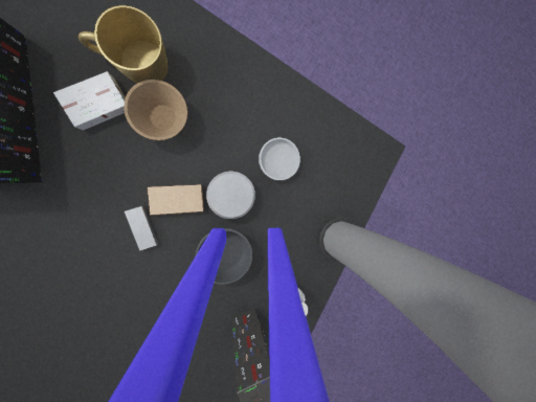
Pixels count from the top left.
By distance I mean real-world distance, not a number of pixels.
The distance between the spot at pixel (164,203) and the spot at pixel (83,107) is 0.189 metres.
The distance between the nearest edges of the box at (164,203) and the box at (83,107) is 0.128 metres.
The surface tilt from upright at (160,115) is 90°.
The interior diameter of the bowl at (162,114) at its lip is 0.083 metres.
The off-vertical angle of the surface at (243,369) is 0°.
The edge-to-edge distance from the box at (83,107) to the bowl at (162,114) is 0.013 metres.
